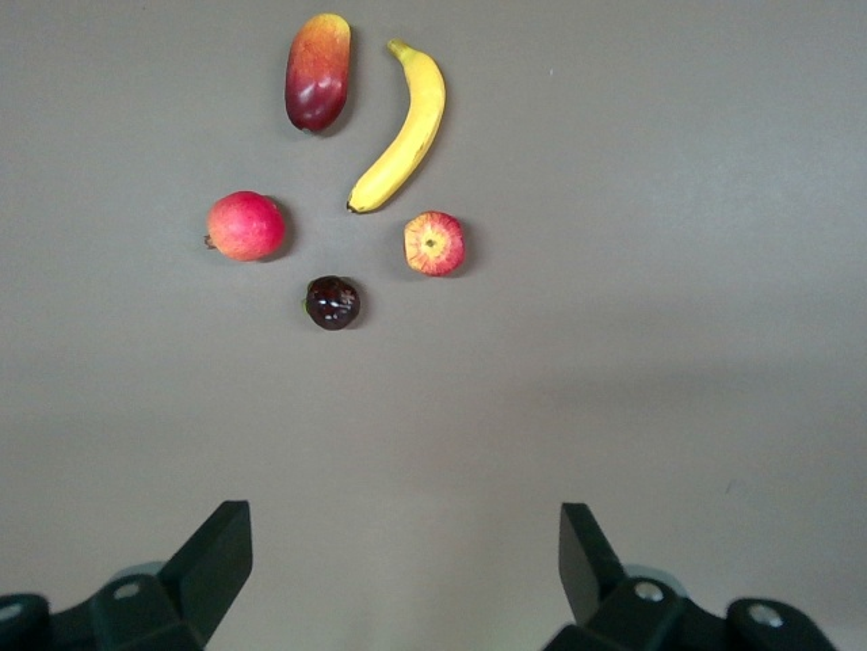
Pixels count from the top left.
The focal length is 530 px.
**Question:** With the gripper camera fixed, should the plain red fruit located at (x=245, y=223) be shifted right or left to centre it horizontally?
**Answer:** right

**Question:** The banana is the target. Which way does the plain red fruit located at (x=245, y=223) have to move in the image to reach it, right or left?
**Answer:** right

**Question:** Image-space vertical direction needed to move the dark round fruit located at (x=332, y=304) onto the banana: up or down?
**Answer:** up

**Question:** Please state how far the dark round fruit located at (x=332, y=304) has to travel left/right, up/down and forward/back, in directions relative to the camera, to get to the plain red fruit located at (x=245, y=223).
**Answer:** 0.089 m to the left, 0.085 m up, 0.019 m back

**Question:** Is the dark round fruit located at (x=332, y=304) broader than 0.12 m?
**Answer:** no

